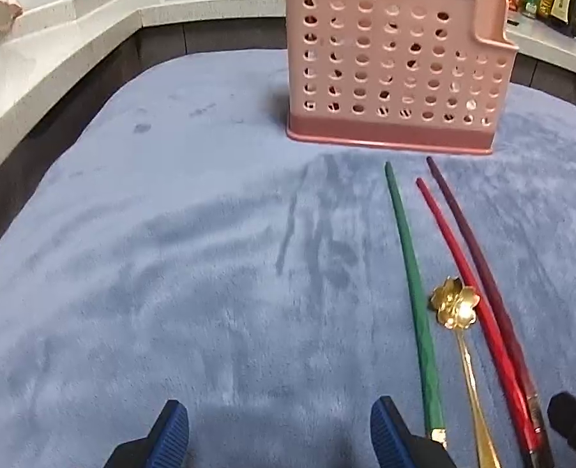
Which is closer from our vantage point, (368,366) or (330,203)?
(368,366)

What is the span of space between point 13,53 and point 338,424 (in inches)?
28.46

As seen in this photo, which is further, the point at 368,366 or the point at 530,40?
the point at 530,40

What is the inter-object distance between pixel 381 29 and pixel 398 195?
0.122 metres

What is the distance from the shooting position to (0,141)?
0.988ft

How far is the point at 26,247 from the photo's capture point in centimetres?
23.6

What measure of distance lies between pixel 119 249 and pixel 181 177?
7.8cm

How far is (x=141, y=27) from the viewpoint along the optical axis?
2.081 ft

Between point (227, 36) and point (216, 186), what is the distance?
530 millimetres

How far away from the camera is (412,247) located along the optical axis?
23.0 cm

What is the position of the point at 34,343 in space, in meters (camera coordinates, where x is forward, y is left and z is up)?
(0.176, 0.139, -0.054)

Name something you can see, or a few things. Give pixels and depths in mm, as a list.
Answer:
- blue cloth [149, 283]: 207 mm
- pink perforated holder [396, 59]: 265 mm

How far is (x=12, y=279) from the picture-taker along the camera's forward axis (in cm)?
21.2

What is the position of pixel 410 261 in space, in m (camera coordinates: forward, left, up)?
(0.220, -0.071, -0.014)

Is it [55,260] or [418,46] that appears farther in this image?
[418,46]

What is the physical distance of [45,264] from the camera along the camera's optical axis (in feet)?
0.722

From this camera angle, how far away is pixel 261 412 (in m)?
0.156

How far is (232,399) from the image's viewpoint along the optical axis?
16.0 centimetres
